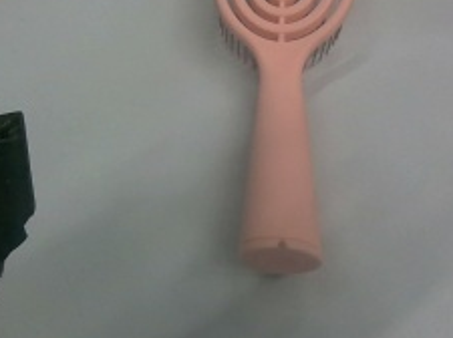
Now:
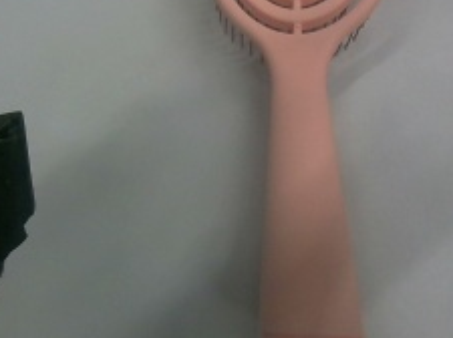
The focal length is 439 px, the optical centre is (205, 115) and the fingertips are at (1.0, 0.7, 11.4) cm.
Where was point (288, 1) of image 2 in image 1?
[275, 18]
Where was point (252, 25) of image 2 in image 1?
[247, 34]
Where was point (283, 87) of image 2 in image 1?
[267, 83]
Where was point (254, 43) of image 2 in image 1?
[248, 48]
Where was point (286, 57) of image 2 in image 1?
[271, 58]
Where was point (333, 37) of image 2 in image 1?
[309, 43]
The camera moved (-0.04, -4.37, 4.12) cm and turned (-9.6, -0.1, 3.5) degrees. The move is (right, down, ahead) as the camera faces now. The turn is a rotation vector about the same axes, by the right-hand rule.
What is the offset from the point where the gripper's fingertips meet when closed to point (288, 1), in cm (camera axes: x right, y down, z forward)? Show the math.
Same point in image 1: (275, 18)
Lens distortion: small
Without the rotation = (275, 18) rotated by (9.6, 0.1, -3.5) degrees = (271, -67)
Shift in y = -67 - 1 = -68 px
Pixels from centre = -67 - 115 = -182 px
Depth = (focal length · move down - pixels from centre · move ahead) / shift = (439 · (-4.37) - (-182) · 4.12) / (-68) = (-1918.43 - (-749.84)) / (-68) = -1168.59 / (-68) = 17.2 cm
Right of the camera = (x - centre x) · depth / focal length = (288 - 205) · 17.2 / 439 = 3.3 cm
Down from the camera = (y - centre y) · depth / focal length = (1 - 115) · 17.2 / 439 = -4.5 cm
From the fingertips = (right, down, depth) - fingertips = (3.3, -4.5, 17.2) - (1.0, 0.7, 11.4) = (2.3, -5.2, 5.8) cm
Between the fingers? no
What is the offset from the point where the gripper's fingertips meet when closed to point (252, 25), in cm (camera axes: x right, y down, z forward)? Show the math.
Same point in image 1: (247, 34)
Lens distortion: small
Without the rotation = (247, 34) rotated by (9.6, 0.1, -3.5) degrees = (242, -48)
Shift in y = -48 - 25 = -73 px
Pixels from centre = -48 - 115 = -163 px
Depth = (focal length · move down - pixels from centre · move ahead) / shift = (439 · (-4.37) - (-163) · 4.12) / (-73) = (-1918.43 - (-671.56)) / (-73) = -1246.87 / (-73) = 17.1 cm
Right of the camera = (x - centre x) · depth / focal length = (252 - 205) · 17.1 / 439 = 1.8 cm
Down from the camera = (y - centre y) · depth / focal length = (25 - 115) · 17.1 / 439 = -3.5 cm
From the fingertips = (right, down, depth) - fingertips = (1.8, -3.5, 17.1) - (1.0, 0.7, 11.4) = (0.8, -4.2, 5.7) cm
Between the fingers? no
